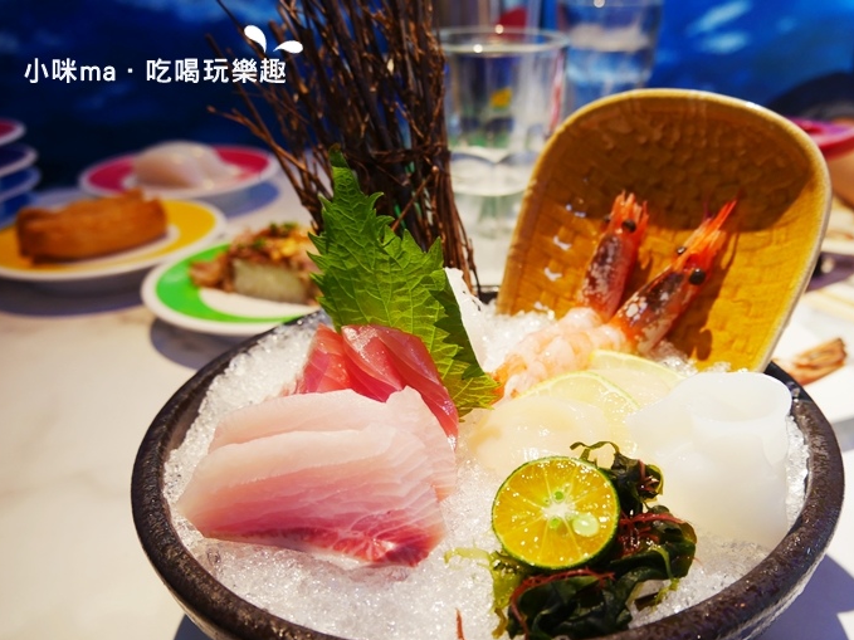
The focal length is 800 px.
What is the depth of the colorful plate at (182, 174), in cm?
63.7
